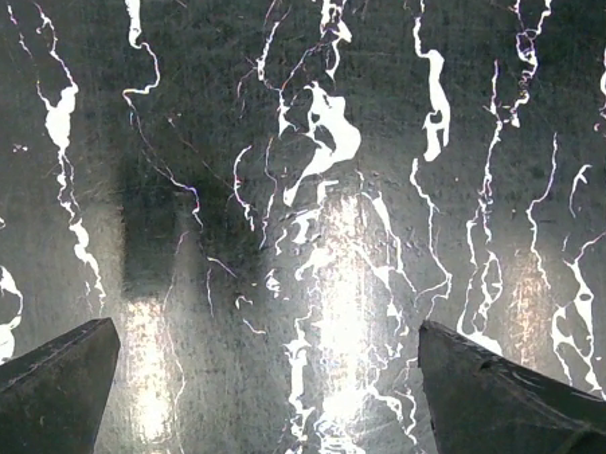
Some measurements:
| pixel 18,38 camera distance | 228 mm. |
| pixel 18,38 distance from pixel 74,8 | 28 mm. |
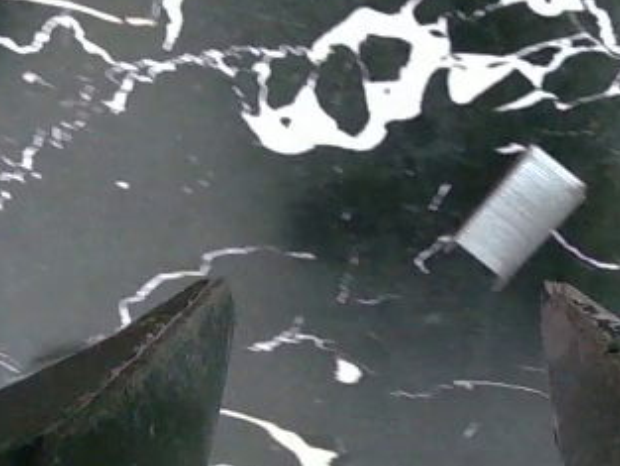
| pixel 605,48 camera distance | 130 mm. |
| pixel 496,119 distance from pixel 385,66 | 23 mm. |
